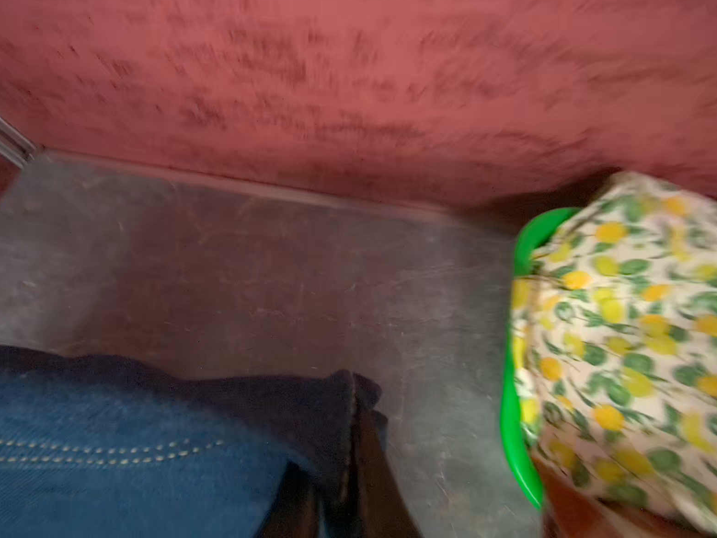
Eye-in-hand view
Is the gripper's fingertip position past the cloth at 645,310 after moving 0.25 m forward? Answer yes or no. yes
Vertical direction only, in the image: which way is the green basket at 544,224 from the cloth at 645,310, up or down? up
Should the green basket at 544,224 go left or right if it is to be horizontally centred in this photo? left
